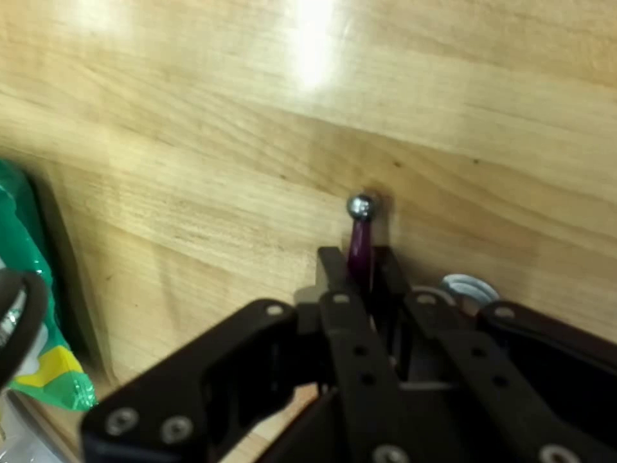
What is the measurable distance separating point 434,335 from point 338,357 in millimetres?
26

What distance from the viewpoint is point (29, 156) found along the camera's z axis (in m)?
0.230

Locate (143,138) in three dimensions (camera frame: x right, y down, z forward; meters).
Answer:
(-0.071, -0.040, 0.197)

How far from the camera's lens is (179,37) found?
0.560ft

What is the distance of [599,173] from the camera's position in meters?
0.144

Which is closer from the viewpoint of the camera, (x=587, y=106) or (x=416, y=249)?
(x=587, y=106)

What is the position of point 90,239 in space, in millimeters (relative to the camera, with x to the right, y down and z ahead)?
(-115, 4, 241)

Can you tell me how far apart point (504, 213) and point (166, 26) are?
136mm

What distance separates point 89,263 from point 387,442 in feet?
0.729

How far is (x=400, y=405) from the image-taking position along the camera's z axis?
83mm

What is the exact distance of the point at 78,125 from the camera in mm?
207

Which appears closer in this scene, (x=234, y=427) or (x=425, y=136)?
(x=234, y=427)

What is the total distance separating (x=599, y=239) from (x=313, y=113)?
9.9 cm

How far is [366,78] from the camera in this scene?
154mm

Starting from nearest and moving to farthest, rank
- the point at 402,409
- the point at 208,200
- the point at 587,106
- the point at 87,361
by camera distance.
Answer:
the point at 402,409 → the point at 587,106 → the point at 208,200 → the point at 87,361

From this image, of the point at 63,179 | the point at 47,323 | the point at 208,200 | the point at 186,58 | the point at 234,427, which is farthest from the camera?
the point at 47,323

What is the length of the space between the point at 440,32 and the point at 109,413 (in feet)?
0.430

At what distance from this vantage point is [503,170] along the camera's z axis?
0.500 feet

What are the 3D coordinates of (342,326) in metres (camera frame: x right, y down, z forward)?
(0.008, 0.022, 0.110)

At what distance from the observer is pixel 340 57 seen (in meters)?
0.153

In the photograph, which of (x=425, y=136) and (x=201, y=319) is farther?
(x=201, y=319)

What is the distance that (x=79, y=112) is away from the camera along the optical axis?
20.4cm

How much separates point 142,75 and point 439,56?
112mm
